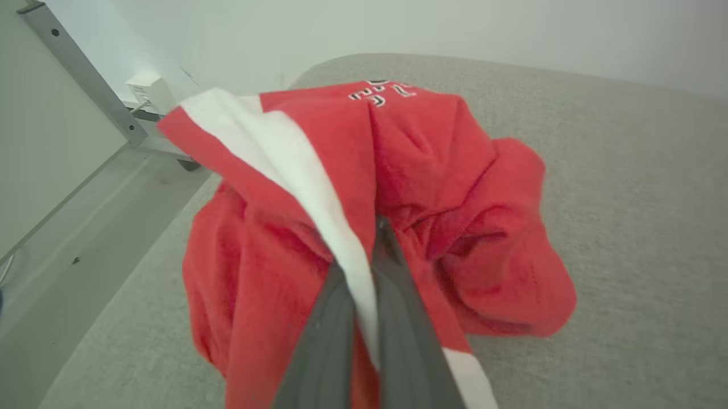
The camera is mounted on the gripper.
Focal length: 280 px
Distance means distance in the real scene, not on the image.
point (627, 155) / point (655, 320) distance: 13.4 cm
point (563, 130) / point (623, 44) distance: 23.8 cm
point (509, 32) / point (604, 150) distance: 25.3 cm
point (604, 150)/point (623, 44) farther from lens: point (623, 44)
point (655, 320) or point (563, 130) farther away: point (563, 130)
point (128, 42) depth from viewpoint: 63.9 cm
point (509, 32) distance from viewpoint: 37.0 cm
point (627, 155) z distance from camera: 20.2 cm
